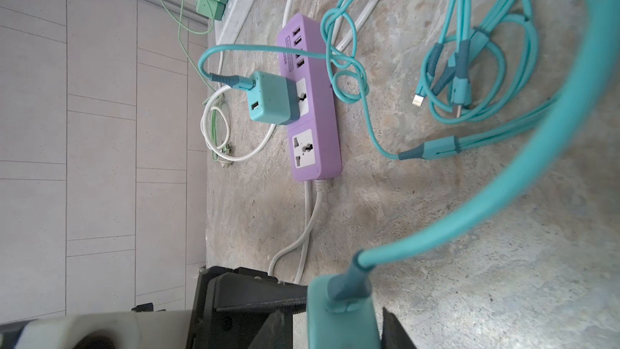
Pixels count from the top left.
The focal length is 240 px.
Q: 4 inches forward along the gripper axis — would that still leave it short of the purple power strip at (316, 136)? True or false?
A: True.
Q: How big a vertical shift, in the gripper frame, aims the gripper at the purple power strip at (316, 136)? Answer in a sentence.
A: From the hand camera's perspective, the purple power strip at (316, 136) is offset from the gripper centerline by 0.9 inches up.
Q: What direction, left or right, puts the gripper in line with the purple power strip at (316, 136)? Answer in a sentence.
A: To reach the purple power strip at (316, 136), the hand has to go left.
